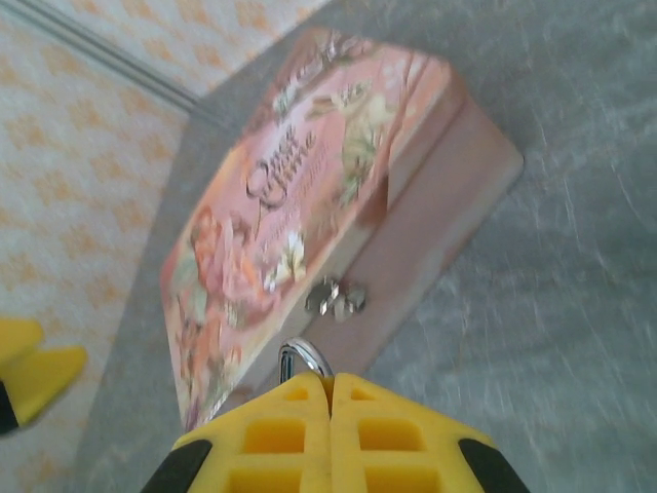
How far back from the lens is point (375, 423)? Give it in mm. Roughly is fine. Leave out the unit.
72
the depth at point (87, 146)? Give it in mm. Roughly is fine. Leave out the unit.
697
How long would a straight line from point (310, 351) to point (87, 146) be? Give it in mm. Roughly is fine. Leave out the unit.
761
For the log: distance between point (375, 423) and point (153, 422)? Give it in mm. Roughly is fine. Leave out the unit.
471
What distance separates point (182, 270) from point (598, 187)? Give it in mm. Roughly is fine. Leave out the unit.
280
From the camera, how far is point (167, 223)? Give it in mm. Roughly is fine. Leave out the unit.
659
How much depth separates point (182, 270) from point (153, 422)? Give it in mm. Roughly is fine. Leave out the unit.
140
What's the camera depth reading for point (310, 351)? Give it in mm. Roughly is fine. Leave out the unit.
95
